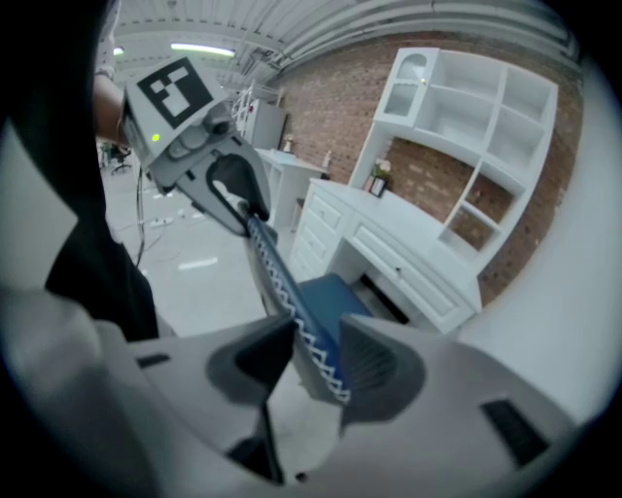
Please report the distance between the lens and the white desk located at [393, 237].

Somewhere near 0.51 metres.

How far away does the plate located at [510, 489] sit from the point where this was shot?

I don't see a plate.

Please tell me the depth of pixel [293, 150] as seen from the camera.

2.09 metres, roughly.

